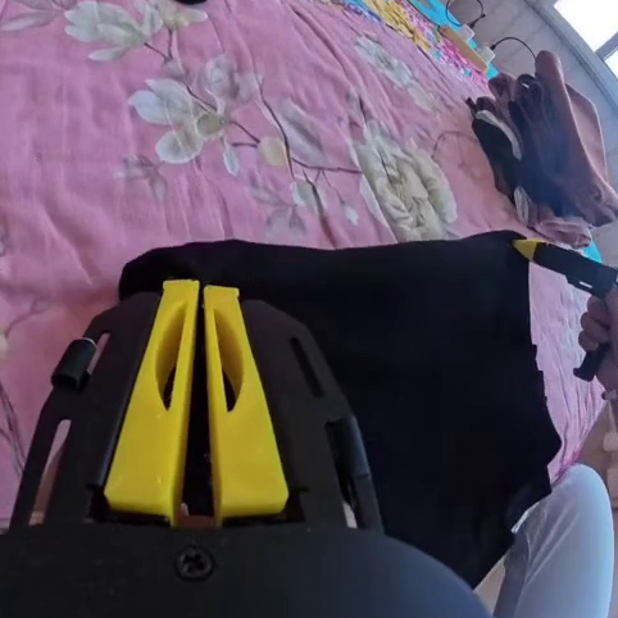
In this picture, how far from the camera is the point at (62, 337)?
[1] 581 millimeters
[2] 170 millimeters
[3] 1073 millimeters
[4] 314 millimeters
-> [2]
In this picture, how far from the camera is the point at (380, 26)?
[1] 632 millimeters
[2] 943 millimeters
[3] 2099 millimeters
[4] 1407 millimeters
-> [1]
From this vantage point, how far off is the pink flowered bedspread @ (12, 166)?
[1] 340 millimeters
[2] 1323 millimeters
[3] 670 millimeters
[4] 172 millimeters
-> [4]
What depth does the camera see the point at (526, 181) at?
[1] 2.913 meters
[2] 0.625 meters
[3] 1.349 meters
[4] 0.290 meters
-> [2]
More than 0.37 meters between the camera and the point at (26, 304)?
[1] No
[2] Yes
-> [1]
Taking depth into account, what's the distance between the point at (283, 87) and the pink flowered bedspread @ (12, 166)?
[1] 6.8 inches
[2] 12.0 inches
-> [2]
